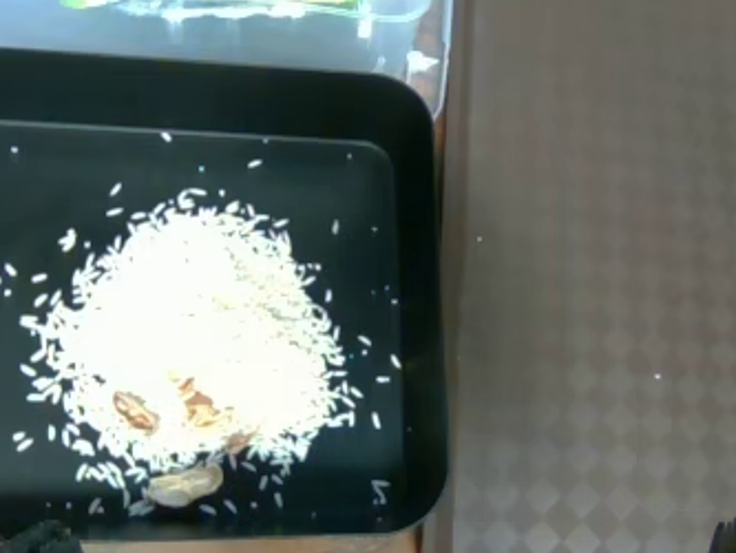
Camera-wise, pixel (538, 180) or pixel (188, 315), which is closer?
Pixel (188, 315).
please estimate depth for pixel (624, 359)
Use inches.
About 12.6 inches.
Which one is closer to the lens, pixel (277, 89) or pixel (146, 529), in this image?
Pixel (146, 529).
